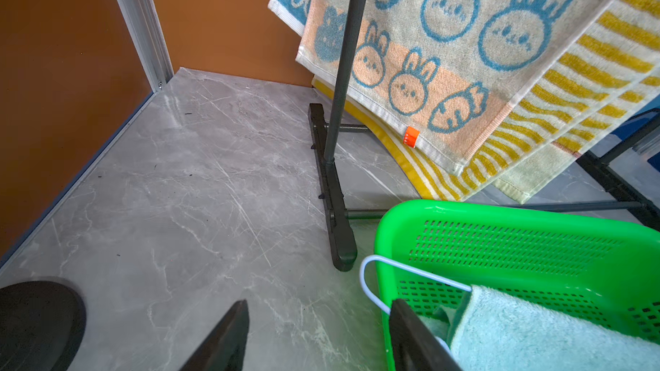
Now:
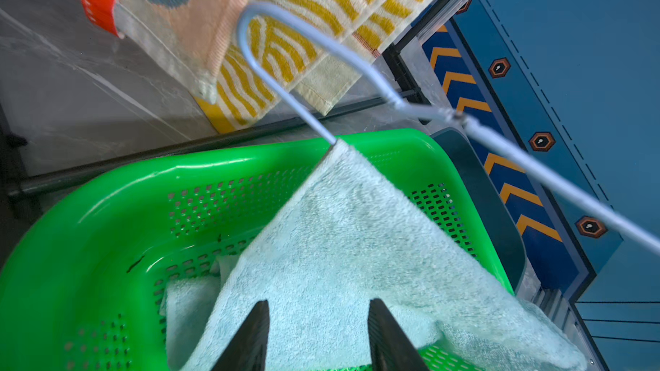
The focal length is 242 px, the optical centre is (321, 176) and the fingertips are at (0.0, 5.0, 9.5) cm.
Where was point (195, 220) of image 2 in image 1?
[425, 249]
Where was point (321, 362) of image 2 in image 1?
out of view
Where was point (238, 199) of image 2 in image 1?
[455, 241]
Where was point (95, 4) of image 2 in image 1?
[410, 135]
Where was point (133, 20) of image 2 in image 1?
[423, 140]
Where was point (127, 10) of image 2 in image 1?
[422, 136]
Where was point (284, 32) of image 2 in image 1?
[492, 144]
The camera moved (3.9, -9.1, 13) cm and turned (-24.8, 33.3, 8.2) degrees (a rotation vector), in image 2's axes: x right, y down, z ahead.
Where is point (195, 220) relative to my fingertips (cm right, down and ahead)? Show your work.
Match in image 1: (425, 249)
Lens distortion: small
Corrected for the turn = (425, 249) rotated by (24.8, -33.3, -8.2) degrees = (277, 134)
Disparity in y = 134 - 220 = -86 px
Pixels from centre = 134 - 176 = -42 px
Depth = (focal length * move down - pixels from centre * move ahead) / disparity = (242 * (-9.1) - (-42) * 13) / (-86) = (-2202.2 - (-546)) / (-86) = -1656.2 / (-86) = 19.3 cm
Right of the camera ≈ -10.1 cm
Down from the camera ≈ 3.3 cm
Offset = (right, down, depth) - fingertips = (-10.1, 3.3, 19.3) - (0.0, 5.0, 9.5) = (-10.1, -1.7, 9.8) cm
Between the fingers? no
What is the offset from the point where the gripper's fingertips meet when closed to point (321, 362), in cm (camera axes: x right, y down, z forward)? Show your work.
Match in image 1: out of view, so can't triangulate
Depth ≈ 21.3 cm
Right of the camera ≈ 0.0 cm
Down from the camera ≈ 15.4 cm
Offset = (right, down, depth) - fingertips = (0.0, 15.4, 21.3) - (0.0, 5.0, 9.5) = (0.0, 10.4, 11.8) cm
Between the fingers? no
